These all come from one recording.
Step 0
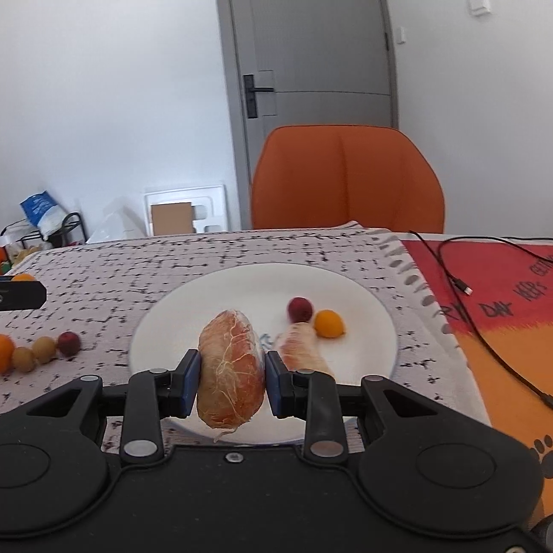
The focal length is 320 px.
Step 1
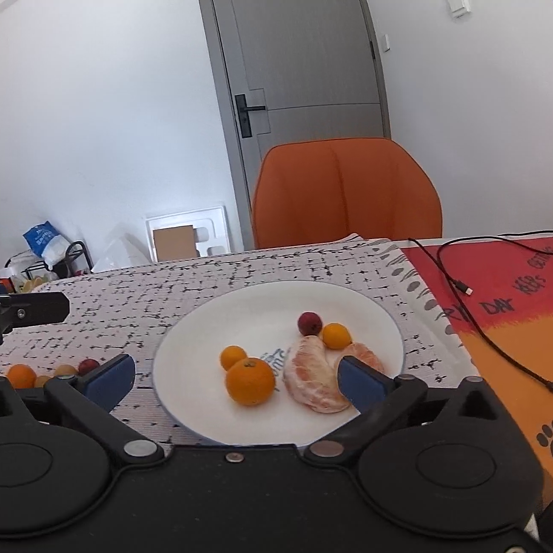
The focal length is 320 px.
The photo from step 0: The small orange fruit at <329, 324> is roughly 1.0in across.
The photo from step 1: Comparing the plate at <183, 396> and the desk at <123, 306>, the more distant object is the desk.
